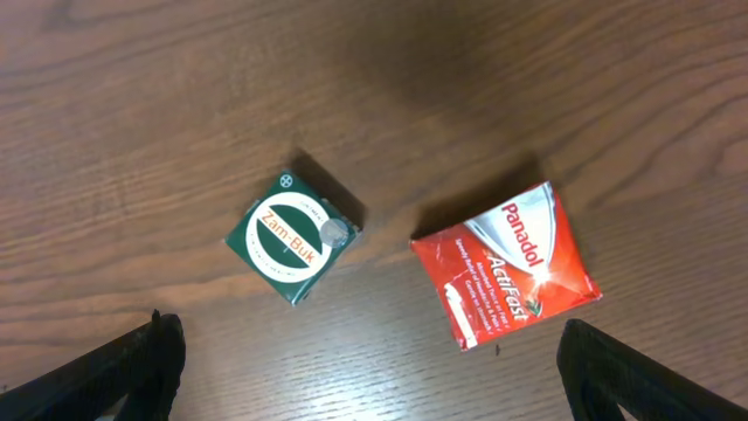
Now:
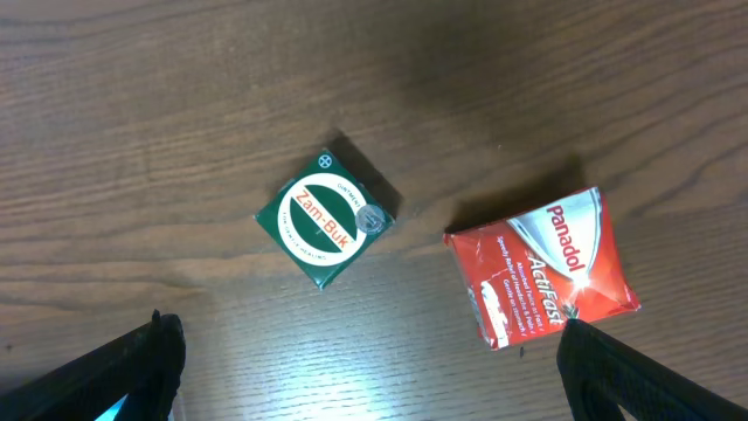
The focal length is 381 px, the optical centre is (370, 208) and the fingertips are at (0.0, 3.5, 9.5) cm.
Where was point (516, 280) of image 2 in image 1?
[477, 280]
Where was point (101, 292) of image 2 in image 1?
[88, 326]
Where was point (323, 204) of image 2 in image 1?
[287, 222]
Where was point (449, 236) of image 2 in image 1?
[411, 242]
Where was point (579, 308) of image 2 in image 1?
[541, 302]
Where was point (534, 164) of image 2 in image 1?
[491, 164]
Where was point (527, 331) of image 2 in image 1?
[493, 329]
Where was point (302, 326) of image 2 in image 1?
[282, 343]
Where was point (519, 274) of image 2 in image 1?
[480, 273]
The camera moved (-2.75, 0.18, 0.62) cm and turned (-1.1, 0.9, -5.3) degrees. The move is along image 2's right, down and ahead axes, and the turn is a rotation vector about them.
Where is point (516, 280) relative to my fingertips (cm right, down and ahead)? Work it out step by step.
Same point in image 1: (477, 280)
Lens distortion: small
Corrected for the turn = (477, 280) rotated by (1.1, -0.9, 5.3) degrees = (463, 281)
Shift in x = 463 - 516 = -53 px
Pixels from centre = 463 - 370 = 93 px
Depth = (focal length * move right - pixels from centre * move ahead) / shift = (381 * (-2.75) - 93 * 0.62) / (-53) = (-1047.75 - 57.66) / (-53) = -1105.41 / (-53) = 20.9 cm
Right of the camera = (x - centre x) * depth / focal length = (516 - 370) * 20.9 / 381 = 8.0 cm
Down from the camera = (y - centre y) * depth / focal length = (280 - 208) * 20.9 / 381 = 3.9 cm
From the fingertips = (right, down, depth) - fingertips = (8.0, 3.9, 20.9) - (0.0, 3.5, 9.5) = (8.0, 0.4, 11.4) cm
Between the fingers? no
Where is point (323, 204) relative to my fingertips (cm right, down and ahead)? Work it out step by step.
Same point in image 1: (287, 222)
Lens distortion: small
Corrected for the turn = (287, 222) rotated by (1.1, -0.9, 5.3) degrees = (280, 207)
Shift in x = 280 - 323 = -43 px
Pixels from centre = 280 - 370 = -90 px
Depth = (focal length * move right - pixels from centre * move ahead) / shift = (381 * (-2.75) - (-90) * 0.62) / (-43) = (-1047.75 - (-55.8)) / (-43) = -991.95 / (-43) = 23.1 cm
Right of the camera = (x - centre x) * depth / focal length = (323 - 370) * 23.1 / 381 = -2.8 cm
Down from the camera = (y - centre y) * depth / focal length = (204 - 208) * 23.1 / 381 = -0.2 cm
From the fingertips = (right, down, depth) - fingertips = (-2.8, -0.2, 23.1) - (0.0, 3.5, 9.5) = (-2.8, -3.7, 13.6) cm
Between the fingers? no
